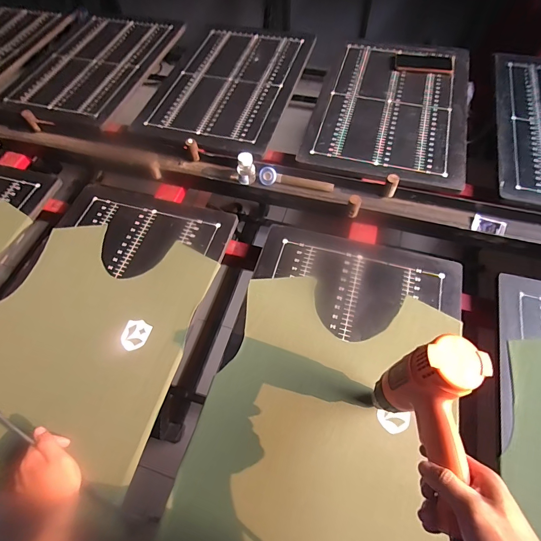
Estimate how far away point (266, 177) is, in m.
0.781
